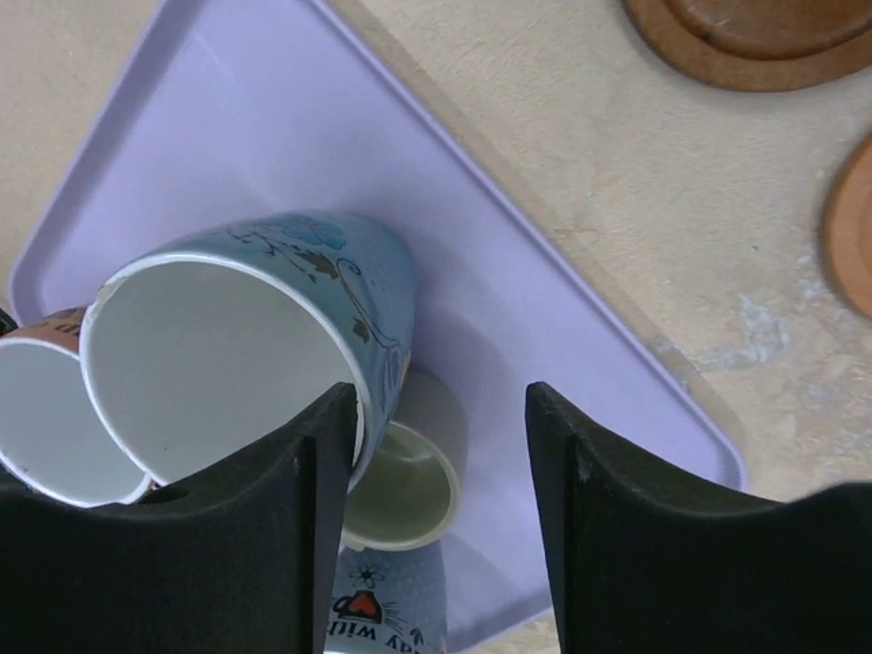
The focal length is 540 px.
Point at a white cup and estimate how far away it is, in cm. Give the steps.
Position in the image: (403, 503)
Edges: (380, 550), (454, 399)
Span in the image = sqrt((454 - 380)^2 + (550 - 399)^2) = 168 px
Physical span ≈ 7.0 cm
Distance from the camera = focal length * physical span / span in the image = 540 * 7.0 / 168 = 22.5 cm
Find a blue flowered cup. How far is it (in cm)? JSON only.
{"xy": [215, 334], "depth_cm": 17.5}
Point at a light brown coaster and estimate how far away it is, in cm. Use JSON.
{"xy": [730, 44], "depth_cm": 16.8}
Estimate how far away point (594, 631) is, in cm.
8.1
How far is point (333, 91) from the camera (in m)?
0.202
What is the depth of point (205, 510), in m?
0.061
